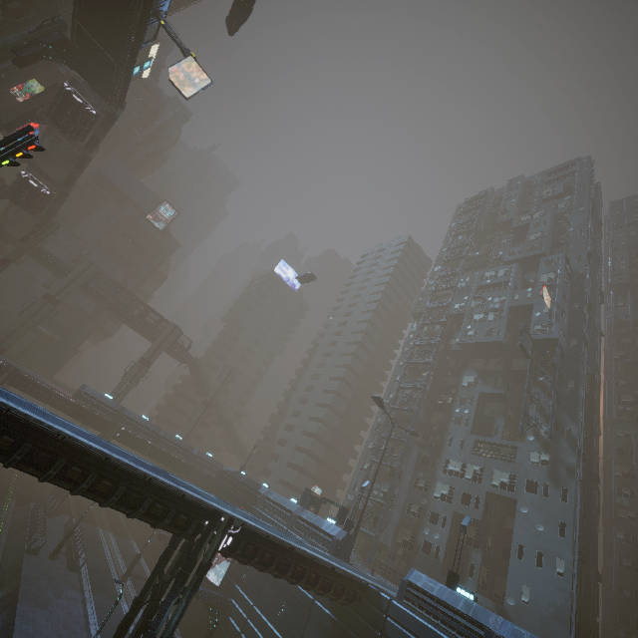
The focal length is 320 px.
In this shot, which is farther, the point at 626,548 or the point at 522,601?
the point at 626,548

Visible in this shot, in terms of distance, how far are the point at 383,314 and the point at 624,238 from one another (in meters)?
54.6

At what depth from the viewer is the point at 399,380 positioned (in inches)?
1937

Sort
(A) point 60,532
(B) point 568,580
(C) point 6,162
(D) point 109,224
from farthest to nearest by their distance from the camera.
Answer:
(D) point 109,224, (A) point 60,532, (B) point 568,580, (C) point 6,162

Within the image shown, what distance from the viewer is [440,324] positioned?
5238cm

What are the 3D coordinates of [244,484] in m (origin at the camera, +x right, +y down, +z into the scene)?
(-9.07, 20.28, 38.97)

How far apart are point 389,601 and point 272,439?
46453 millimetres

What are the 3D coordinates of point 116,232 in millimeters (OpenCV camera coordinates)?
(-43164, -18347, 67875)

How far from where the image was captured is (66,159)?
39.7 metres

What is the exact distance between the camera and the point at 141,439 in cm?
4466

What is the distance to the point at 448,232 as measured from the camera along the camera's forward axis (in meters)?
73.1

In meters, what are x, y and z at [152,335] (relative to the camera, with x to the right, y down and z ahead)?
(-30.90, 3.04, 59.03)

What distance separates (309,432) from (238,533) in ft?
143

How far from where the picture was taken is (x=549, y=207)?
54500mm

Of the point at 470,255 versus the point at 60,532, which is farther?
the point at 470,255

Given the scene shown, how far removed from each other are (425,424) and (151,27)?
8200cm

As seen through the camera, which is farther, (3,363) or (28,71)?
(28,71)

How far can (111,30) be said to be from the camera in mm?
27531

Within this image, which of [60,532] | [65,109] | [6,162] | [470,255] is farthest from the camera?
[470,255]

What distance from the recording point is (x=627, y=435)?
4931 centimetres

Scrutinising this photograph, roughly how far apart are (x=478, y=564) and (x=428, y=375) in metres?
21.9

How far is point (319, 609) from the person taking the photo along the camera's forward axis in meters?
23.4

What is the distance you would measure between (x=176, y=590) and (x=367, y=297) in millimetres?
67394
